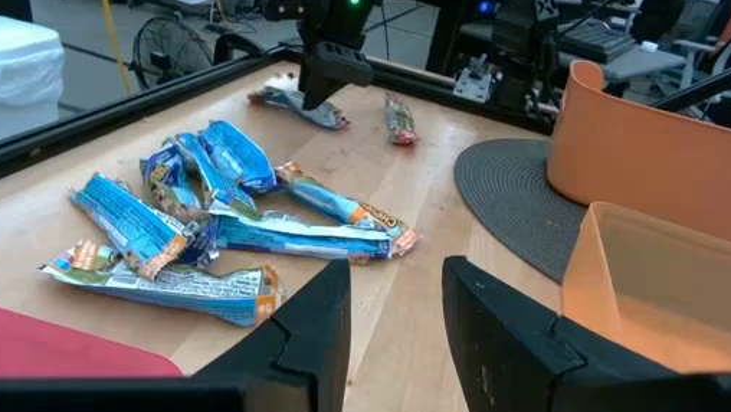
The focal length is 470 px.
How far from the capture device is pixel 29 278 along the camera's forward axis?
267mm

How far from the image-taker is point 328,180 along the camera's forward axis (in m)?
0.44

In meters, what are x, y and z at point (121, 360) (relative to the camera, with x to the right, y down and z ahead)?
(-0.087, 0.055, 0.164)

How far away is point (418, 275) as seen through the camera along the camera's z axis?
34.3 cm

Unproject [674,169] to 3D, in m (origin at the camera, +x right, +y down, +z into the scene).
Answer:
(0.285, -0.034, 0.436)

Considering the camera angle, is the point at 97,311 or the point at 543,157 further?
the point at 543,157

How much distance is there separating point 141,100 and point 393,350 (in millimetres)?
369

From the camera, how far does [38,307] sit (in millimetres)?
251

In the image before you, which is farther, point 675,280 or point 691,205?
point 691,205

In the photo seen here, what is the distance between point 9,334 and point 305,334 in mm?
160

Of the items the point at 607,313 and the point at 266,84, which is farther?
the point at 266,84

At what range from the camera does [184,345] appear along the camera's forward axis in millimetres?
250

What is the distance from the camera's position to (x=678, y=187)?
1.454 feet

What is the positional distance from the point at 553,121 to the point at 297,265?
0.50 m

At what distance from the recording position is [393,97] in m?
0.63

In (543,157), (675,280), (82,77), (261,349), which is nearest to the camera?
(261,349)

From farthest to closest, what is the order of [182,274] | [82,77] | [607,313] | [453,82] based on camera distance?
[82,77], [453,82], [182,274], [607,313]

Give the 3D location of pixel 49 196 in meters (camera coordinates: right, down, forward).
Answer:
(-0.232, -0.007, 0.332)

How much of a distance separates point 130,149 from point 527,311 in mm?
418

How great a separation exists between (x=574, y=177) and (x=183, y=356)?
0.41 m

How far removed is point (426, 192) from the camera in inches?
17.94

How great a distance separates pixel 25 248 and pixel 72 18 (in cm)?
380.7

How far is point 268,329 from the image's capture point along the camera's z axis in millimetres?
72
